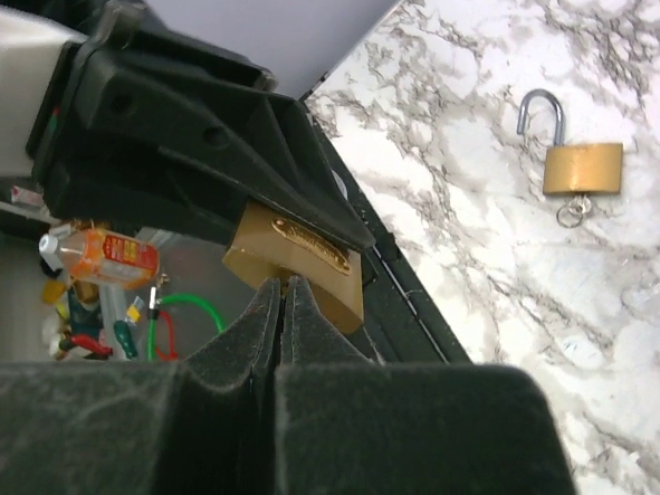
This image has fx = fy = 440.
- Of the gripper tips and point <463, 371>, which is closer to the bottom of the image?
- Point <463, 371> is nearer the bottom of the image than the gripper tips.
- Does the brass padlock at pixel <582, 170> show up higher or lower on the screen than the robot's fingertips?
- In the image, the brass padlock at pixel <582, 170> appears higher than the robot's fingertips.
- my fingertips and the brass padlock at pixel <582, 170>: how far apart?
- Estimated at 40.3 centimetres.
